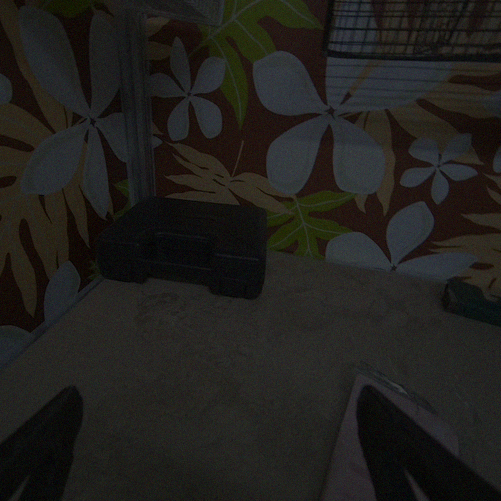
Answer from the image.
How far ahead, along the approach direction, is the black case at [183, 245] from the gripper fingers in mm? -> roughly 279mm
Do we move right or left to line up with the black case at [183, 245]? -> left
